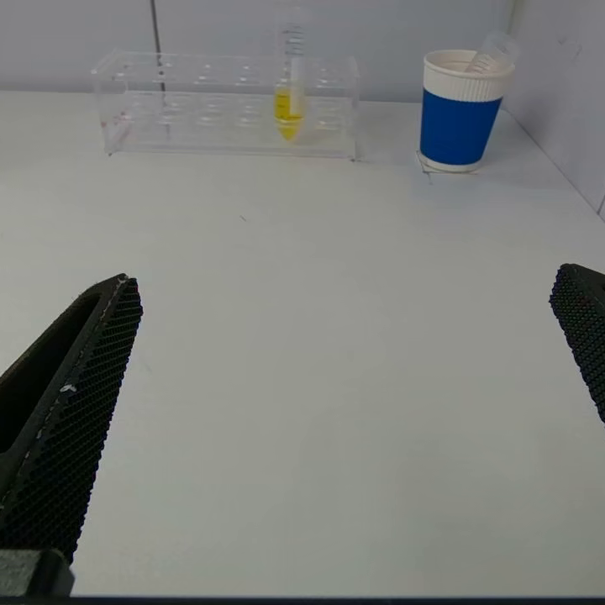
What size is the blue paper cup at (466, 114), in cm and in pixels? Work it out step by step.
True size ≈ 11.1 cm
Edge pixels: (463, 171), (470, 50)
Size in pixels = √((470 - 463)² + (171 - 50)²) = 121 px
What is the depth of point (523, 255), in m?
0.399
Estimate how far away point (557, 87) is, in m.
0.529
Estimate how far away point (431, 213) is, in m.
0.445
